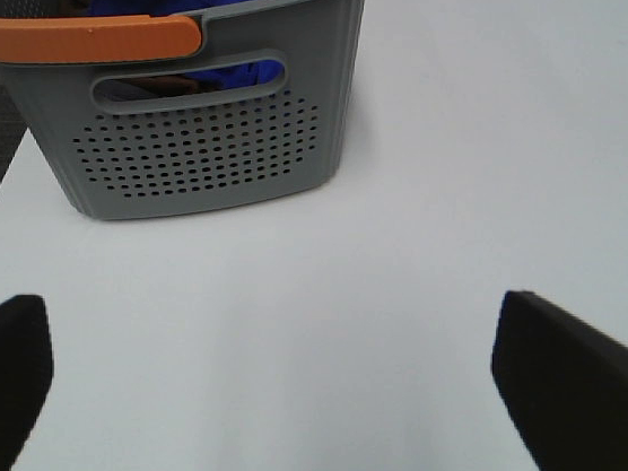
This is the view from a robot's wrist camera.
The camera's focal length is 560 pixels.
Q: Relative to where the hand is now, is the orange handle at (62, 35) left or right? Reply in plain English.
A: Easy: left.
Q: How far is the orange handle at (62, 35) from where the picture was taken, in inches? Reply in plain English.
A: The depth is 12.0 inches.
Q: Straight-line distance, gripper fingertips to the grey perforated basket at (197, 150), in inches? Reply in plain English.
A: Distance is 11.4 inches.
